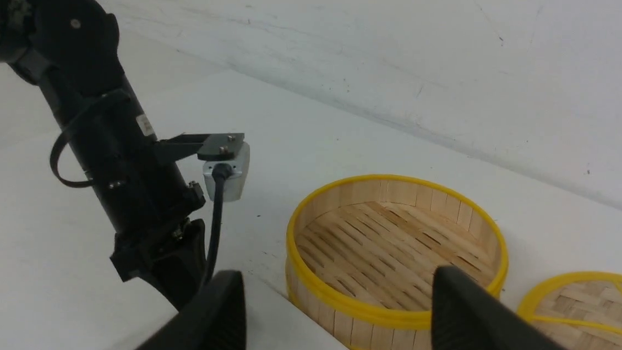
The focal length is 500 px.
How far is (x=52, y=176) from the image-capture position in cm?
73.0

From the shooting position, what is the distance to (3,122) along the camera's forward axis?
0.882 m

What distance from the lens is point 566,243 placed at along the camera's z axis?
624mm

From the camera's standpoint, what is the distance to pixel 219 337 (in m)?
0.093

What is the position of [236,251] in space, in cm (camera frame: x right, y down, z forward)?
(-8.9, 9.2, 59.6)

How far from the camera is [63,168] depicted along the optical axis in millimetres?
753

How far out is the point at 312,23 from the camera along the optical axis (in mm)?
937

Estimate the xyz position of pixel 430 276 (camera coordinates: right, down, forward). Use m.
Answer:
(0.127, 0.108, 0.528)

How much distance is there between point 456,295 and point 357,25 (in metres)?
0.823

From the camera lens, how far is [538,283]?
0.562 meters

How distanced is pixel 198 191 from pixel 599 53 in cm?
53.7

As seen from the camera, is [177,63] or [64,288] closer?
[64,288]

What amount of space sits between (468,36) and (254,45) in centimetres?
49.3

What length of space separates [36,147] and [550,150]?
791 mm

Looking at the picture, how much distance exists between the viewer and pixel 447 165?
30.89 inches

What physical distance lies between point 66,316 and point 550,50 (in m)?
0.665

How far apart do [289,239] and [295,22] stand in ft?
1.891

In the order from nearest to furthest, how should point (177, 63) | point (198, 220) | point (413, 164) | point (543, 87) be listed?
1. point (198, 220)
2. point (543, 87)
3. point (413, 164)
4. point (177, 63)

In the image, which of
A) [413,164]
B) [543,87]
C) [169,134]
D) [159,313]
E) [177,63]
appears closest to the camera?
[159,313]

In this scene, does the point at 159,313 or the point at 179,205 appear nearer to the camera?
the point at 179,205

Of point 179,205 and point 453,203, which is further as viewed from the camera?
point 453,203

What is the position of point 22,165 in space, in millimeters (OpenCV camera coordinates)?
(-432, -14, 757)

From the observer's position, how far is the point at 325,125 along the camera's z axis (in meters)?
0.900
